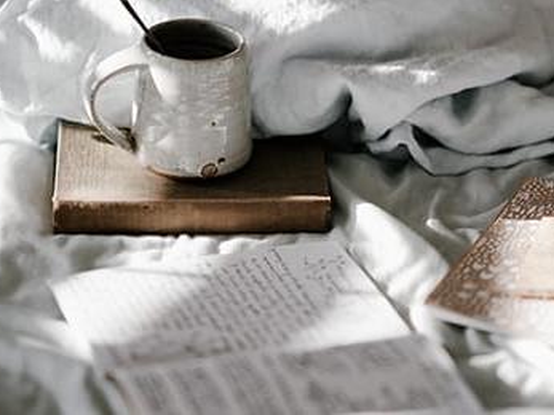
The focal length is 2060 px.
**Question:** Give an estimate of the overall length of the book under mug at (x=187, y=201).
**Answer:** About 0.6 feet, I think.

**Question:** How long is the book spine?
**Answer:** It comes to about 0.6 feet.

**Question:** Range to the white paper sheet at (x=227, y=304)?
**Answer:** 4.3 feet, roughly.

